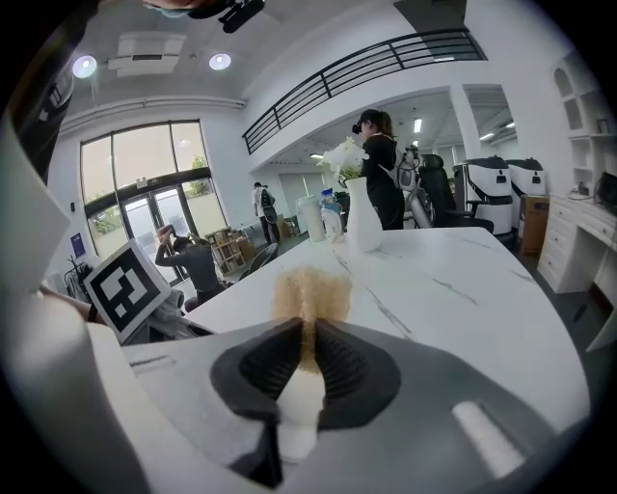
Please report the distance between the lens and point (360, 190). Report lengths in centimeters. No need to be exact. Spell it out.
thirty-six centimetres
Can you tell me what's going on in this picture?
A dark gripper holds a tan, bristly-looking object in front of a white marbled table, with several people, large windows and an upper balcony in the room behind.
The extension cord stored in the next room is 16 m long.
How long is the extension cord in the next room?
16 m long.
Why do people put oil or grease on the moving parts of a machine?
It reduces friction and wear so the parts move smoothly and last longer.
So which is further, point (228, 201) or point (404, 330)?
point (228, 201)
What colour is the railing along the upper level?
The railing is black.
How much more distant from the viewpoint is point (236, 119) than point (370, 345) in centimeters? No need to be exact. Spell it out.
three hundred sixty-five centimetres
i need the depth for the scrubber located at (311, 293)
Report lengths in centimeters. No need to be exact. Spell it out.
eleven centimetres
